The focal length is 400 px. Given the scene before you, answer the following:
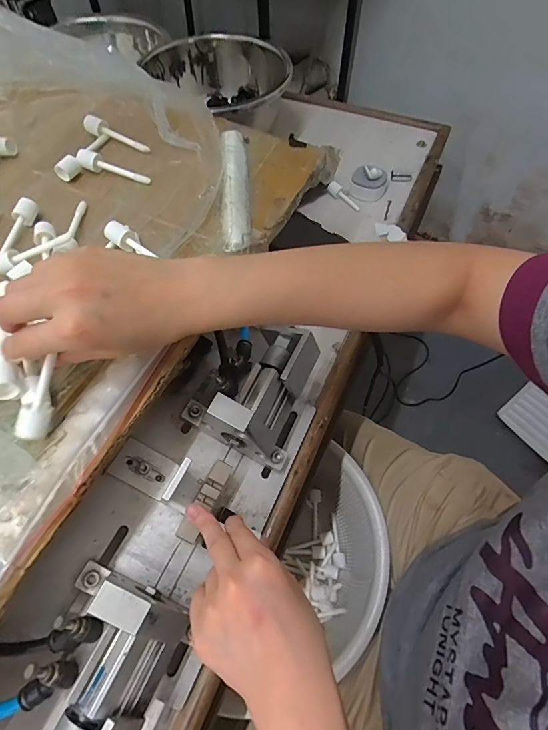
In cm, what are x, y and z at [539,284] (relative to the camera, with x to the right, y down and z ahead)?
(17.2, -5.2, 25.6)

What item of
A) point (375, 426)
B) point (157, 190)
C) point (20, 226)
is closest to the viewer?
point (20, 226)

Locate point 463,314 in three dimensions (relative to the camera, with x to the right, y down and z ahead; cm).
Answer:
(13.8, -3.7, 28.8)

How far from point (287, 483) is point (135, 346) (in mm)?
223

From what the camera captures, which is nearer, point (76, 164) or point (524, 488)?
point (76, 164)

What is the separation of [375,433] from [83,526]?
0.45 metres

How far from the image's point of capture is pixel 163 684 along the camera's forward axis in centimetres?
30.9

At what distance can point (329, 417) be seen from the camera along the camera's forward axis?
17.25 inches

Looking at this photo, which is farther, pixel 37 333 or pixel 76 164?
pixel 76 164

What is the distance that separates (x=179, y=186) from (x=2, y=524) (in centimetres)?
34.6

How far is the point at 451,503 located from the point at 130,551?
0.39 m

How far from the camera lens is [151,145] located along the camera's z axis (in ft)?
1.47

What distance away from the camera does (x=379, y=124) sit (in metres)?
0.77

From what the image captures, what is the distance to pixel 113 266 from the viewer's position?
242mm

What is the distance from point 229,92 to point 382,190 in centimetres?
39.0

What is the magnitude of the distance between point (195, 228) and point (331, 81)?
1336 mm

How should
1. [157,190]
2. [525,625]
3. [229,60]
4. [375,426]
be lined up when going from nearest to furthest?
1. [525,625]
2. [157,190]
3. [375,426]
4. [229,60]

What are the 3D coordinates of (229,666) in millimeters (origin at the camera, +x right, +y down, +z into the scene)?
(-26, 177, 232)

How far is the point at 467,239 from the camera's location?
1.41 m

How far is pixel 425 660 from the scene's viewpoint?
309mm

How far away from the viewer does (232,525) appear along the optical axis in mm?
309

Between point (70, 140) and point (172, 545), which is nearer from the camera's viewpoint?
point (172, 545)

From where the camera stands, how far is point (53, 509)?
0.822 feet
